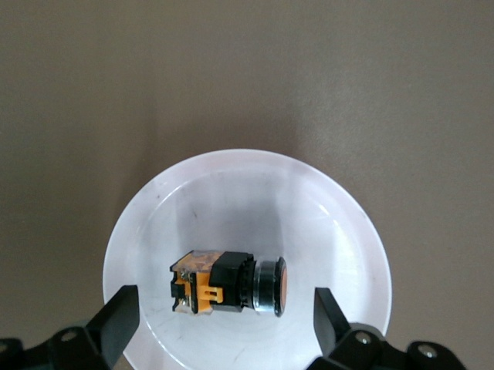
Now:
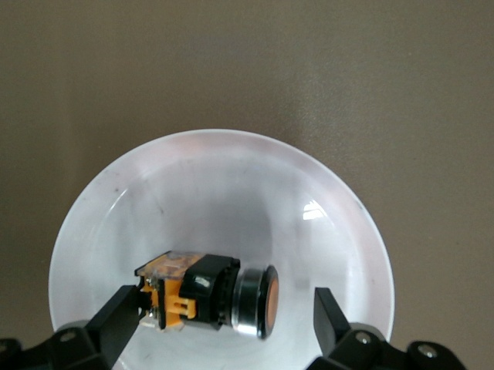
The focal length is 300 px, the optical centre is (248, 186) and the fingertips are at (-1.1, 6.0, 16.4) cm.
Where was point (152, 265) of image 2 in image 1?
[182, 262]
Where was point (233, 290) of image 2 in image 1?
[253, 278]
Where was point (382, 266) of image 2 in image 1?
[382, 267]
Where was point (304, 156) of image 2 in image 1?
[317, 172]
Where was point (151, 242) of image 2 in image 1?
[186, 240]
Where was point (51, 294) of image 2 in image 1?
[105, 283]
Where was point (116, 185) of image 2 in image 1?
[159, 193]
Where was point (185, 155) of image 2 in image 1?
[214, 170]
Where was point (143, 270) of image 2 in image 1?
[176, 267]
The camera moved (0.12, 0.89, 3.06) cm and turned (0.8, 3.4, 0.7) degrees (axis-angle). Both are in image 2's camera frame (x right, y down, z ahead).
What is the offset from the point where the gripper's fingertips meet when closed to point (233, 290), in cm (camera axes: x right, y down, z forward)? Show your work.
Match in image 1: (253, 278)
Lens distortion: small
With the camera's turn undone = (253, 278) rotated by (-0.8, -3.4, -0.7) degrees = (236, 283)
Shift in y = 283 - 290 = -7 px, too small to triangulate
Depth by eye: about 13.8 cm
Right of the camera = (x - centre x) * depth / focal length = (233 - 248) * 13.8 / 300 = -0.7 cm
Down from the camera = (y - centre y) * depth / focal length = (290 - 186) * 13.8 / 300 = 4.8 cm
From the fingertips = (right, down, depth) - fingertips = (-0.7, 4.8, 13.8) - (-1.1, 6.0, 16.4) = (0.4, -1.2, -2.6) cm
If I closed now, would that point be between the fingertips? maybe
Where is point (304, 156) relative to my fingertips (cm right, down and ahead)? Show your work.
Match in image 1: (317, 172)
Lens distortion: small
With the camera's turn undone = (317, 172) rotated by (-0.8, -3.4, -0.7) degrees = (298, 176)
Shift in y = 176 - 156 = 20 px
Pixels from centre = 176 - 186 = -10 px
Depth = (focal length * move down - pixels from centre * move ahead) / shift = (300 * 0.89 - (-10) * 3.06) / 20 = (267 - (-30.6)) / 20 = 297.6 / 20 = 14.9 cm
Right of the camera = (x - centre x) * depth / focal length = (304 - 248) * 14.9 / 300 = 2.8 cm
Down from the camera = (y - centre y) * depth / focal length = (156 - 186) * 14.9 / 300 = -1.5 cm
From the fingertips = (right, down, depth) - fingertips = (2.8, -1.5, 14.9) - (-1.1, 6.0, 16.4) = (3.9, -7.5, -1.5) cm
If I closed now, would that point be between the fingertips? no
